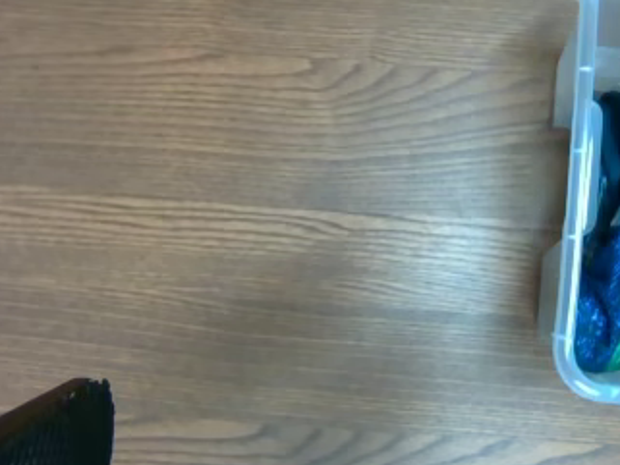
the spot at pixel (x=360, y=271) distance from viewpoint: 48.7 cm
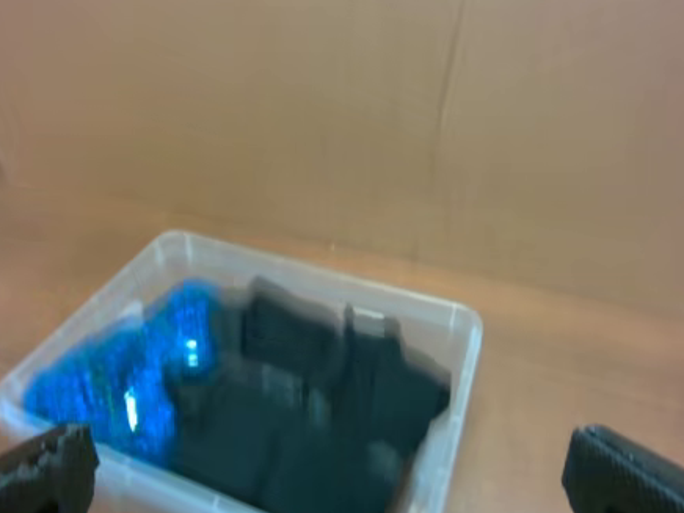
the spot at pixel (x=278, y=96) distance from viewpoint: 68.8 cm
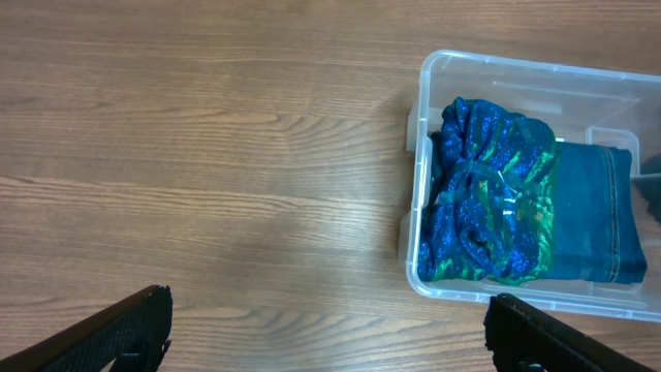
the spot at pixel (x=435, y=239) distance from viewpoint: 35.6 cm
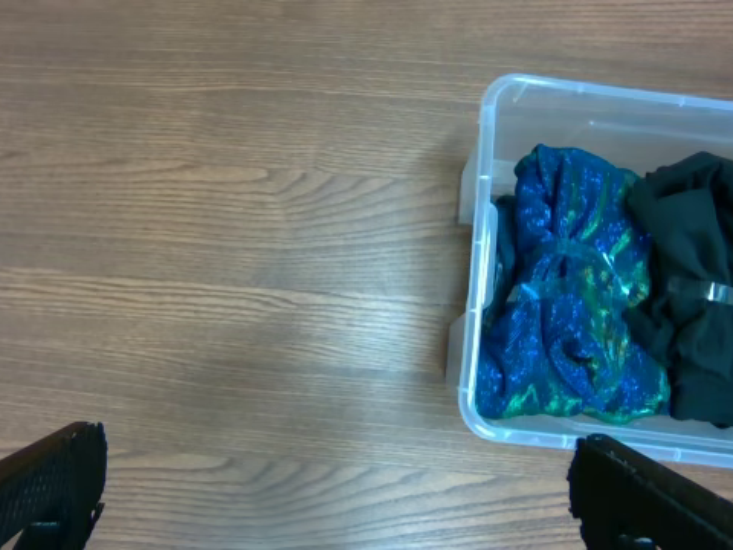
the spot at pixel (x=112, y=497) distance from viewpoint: 44.8 cm
